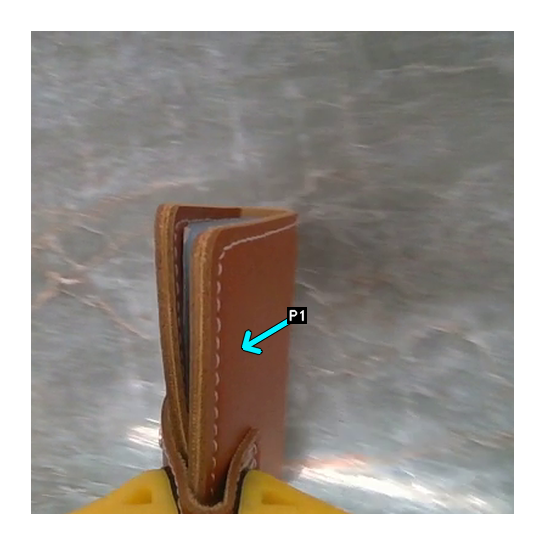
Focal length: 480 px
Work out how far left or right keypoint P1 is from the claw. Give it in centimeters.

right by 0.6

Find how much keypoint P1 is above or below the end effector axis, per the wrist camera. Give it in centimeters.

up by 2.7

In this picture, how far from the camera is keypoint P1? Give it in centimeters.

9.2

